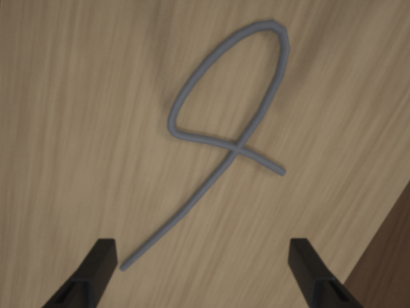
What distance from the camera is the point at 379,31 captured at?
15.5 cm

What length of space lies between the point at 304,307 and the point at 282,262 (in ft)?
0.202

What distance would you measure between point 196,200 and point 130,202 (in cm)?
5.7

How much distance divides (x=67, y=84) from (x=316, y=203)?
223mm

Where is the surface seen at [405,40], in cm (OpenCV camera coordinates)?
(14.2, -8.1, 15.6)

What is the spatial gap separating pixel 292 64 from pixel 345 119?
60 mm

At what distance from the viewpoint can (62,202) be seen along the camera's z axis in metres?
0.196

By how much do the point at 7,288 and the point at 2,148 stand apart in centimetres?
14.6

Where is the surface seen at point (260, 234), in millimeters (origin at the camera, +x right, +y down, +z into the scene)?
(50, 73, 206)

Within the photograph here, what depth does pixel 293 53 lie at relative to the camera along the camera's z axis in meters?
0.159

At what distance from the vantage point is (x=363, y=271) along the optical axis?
0.218 m

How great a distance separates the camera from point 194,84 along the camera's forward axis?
16.0 centimetres

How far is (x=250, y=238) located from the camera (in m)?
0.207

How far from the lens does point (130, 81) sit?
0.166m

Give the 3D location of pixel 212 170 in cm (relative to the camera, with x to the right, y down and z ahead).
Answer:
(0.6, 1.4, 18.7)

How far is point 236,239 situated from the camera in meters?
0.207

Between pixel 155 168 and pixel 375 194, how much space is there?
7.45 inches

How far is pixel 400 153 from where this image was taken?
182 mm
